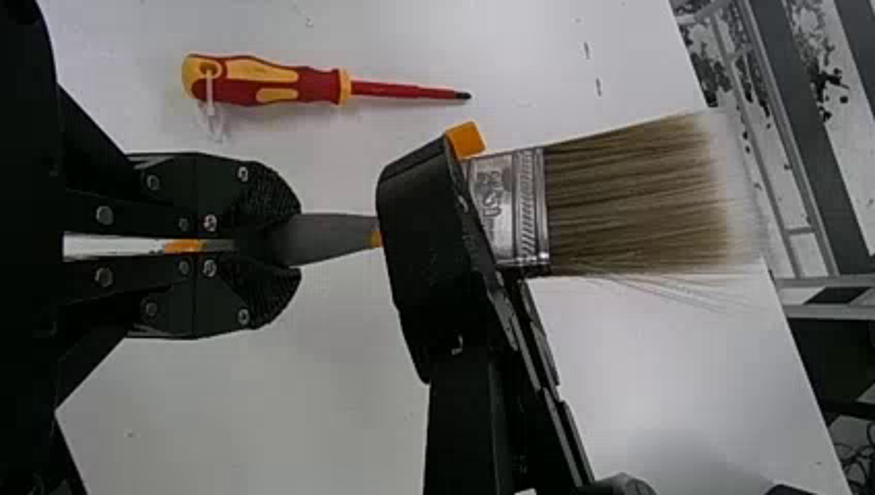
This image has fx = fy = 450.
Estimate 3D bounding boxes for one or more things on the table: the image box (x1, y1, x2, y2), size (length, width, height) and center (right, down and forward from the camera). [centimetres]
1. red yellow screwdriver: [182, 54, 471, 105]; [17.0, 2.9, 3.2]; [-7.3, -10.4, 30.1] cm

